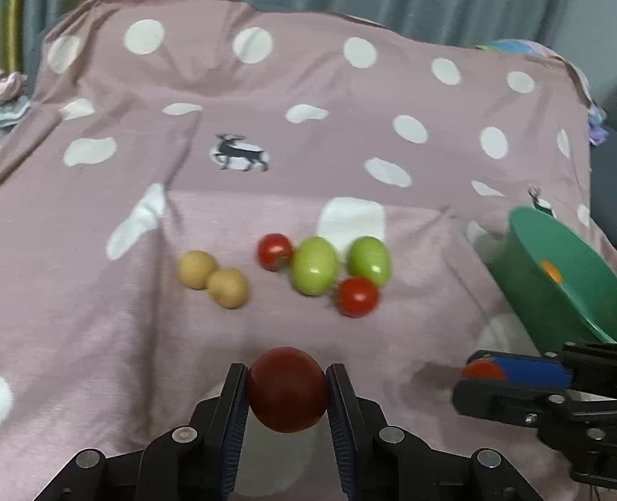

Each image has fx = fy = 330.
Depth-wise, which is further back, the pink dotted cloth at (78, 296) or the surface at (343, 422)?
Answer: The pink dotted cloth at (78, 296).
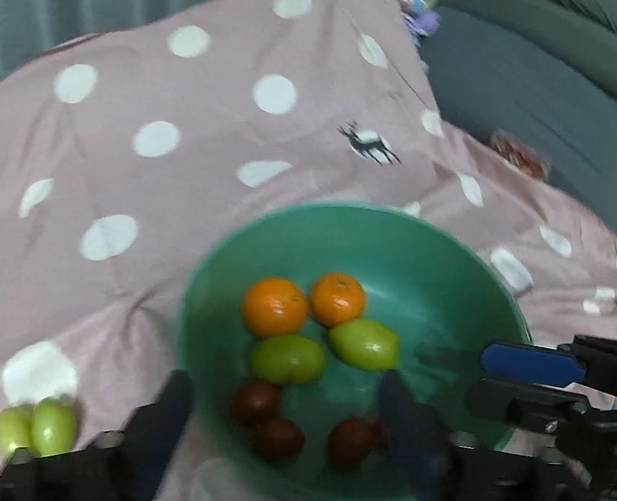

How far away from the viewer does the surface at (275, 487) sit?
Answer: 10.3 centimeters.
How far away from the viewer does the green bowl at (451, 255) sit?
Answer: 22.8 centimeters.
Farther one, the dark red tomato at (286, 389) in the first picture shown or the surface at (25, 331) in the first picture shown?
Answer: The surface at (25, 331) in the first picture shown.
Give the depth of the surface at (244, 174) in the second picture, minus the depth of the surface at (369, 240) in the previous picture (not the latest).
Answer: 14.5 centimeters.
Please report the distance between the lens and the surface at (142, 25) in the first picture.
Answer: 41.3 centimeters.
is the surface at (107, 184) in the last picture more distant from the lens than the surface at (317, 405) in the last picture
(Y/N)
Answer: Y.
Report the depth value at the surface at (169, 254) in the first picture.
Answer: 22.0 centimeters.
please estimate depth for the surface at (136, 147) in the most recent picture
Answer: 41.7 centimeters.
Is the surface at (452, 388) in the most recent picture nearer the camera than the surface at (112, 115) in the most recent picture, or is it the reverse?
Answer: The surface at (452, 388) in the most recent picture.
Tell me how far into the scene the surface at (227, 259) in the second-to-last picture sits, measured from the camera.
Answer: 24.5 centimeters.
